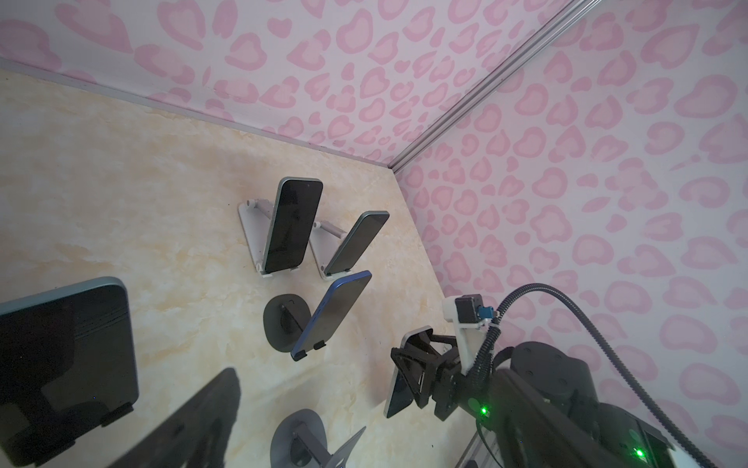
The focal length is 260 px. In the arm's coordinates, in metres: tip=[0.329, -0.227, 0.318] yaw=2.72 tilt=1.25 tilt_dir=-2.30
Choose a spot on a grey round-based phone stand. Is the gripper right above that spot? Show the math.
Grey round-based phone stand: at (286, 316)
Going straight down, the gripper lands at: (171, 429)
Error right in the picture ≈ 0.103 m
Error up in the picture ≈ 0.141 m
Picture right, in the arm's axes = (cos(yaw), sin(yaw)) = (cos(2.72), sin(2.72)) = (-0.912, 0.409)
Picture up, in the arm's axes = (-sin(yaw), cos(yaw)) = (-0.409, -0.912)
Move = error right · picture right + error up · picture up = 0.103 · (-0.912, 0.409) + 0.141 · (-0.409, -0.912) = (-0.152, -0.086) m
Target = tip + move = (0.329, -0.227) + (-0.152, -0.086) = (0.177, -0.313) m
Distance to move = √((-0.152)² + (-0.086)²) = 0.175 m
Lined up (within 0.02 m)? 0.175 ≥ 0.02, so no
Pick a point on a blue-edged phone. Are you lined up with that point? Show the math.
Blue-edged phone: at (344, 291)
Going straight down, the gripper lands at: (171, 429)
Error right in the picture ≈ 0.102 m
Error up in the picture ≈ 0.124 m
Picture right, in the arm's axes = (cos(yaw), sin(yaw)) = (cos(2.72), sin(2.72)) = (-0.912, 0.409)
Picture up, in the arm's axes = (-sin(yaw), cos(yaw)) = (-0.409, -0.912)
Move = error right · picture right + error up · picture up = 0.102 · (-0.912, 0.409) + 0.124 · (-0.409, -0.912) = (-0.144, -0.071) m
Target = tip + move = (0.329, -0.227) + (-0.144, -0.071) = (0.185, -0.298) m
Distance to move = √((-0.144)² + (-0.071)²) = 0.161 m
Lined up (within 0.02 m)? 0.161 ≥ 0.02, so no
